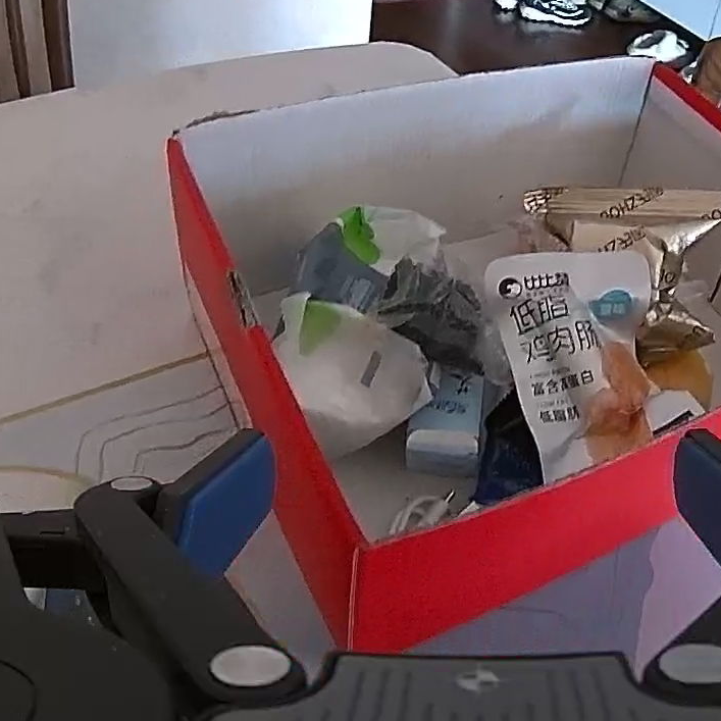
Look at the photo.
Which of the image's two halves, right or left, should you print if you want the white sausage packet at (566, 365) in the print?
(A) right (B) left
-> A
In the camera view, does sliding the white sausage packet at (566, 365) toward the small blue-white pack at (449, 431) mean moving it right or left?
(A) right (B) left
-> B
